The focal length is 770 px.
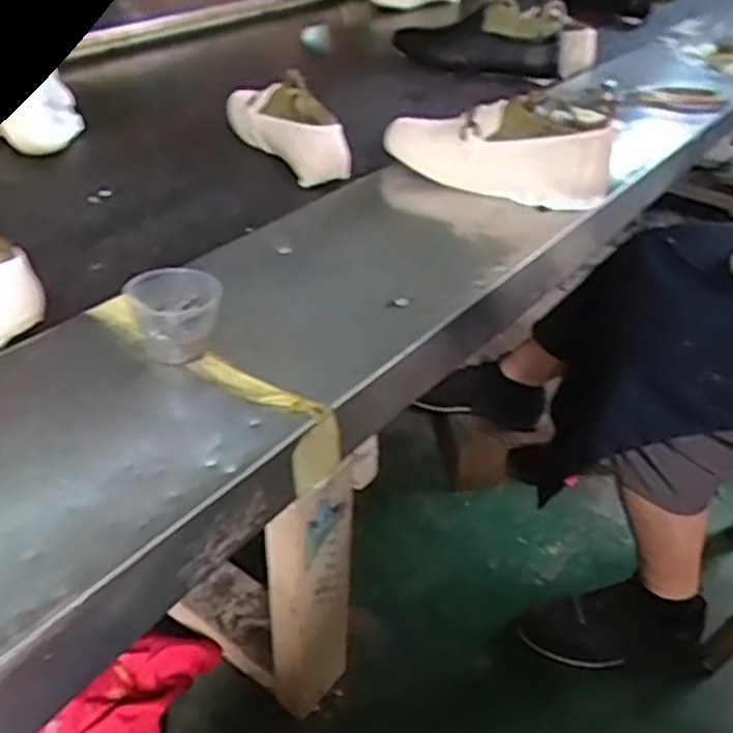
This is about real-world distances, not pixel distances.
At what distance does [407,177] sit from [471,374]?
583 millimetres

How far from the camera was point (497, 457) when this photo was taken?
1.392 m

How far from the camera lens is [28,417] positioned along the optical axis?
505mm

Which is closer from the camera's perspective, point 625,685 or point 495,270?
point 495,270

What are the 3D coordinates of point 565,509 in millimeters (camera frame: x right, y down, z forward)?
(361, 260, 1402)

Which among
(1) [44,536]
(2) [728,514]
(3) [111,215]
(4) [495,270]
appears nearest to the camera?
(1) [44,536]

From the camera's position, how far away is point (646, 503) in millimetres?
977

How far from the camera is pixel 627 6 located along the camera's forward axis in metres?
1.671

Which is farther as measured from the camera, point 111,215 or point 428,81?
point 428,81

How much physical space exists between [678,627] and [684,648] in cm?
4.4

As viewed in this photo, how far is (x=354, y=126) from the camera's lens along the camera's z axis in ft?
4.397

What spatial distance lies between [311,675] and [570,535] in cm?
56.5

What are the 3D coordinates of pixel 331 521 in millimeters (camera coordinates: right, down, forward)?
(-38, 171, 855)

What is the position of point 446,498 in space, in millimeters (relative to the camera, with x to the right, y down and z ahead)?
(145, 238, 1396)

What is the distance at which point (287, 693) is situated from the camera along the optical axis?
102.0cm

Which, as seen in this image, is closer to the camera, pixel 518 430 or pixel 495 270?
pixel 495 270

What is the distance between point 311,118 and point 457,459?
0.751 m

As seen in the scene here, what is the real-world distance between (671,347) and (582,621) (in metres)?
0.486

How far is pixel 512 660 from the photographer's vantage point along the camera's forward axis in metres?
1.135

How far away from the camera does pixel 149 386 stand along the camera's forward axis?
0.535 metres

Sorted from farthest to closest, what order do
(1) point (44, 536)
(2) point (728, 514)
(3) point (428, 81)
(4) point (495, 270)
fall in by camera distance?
(2) point (728, 514) > (3) point (428, 81) > (4) point (495, 270) > (1) point (44, 536)

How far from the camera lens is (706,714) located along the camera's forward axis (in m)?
1.107

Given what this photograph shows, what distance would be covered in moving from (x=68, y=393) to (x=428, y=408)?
0.988 metres
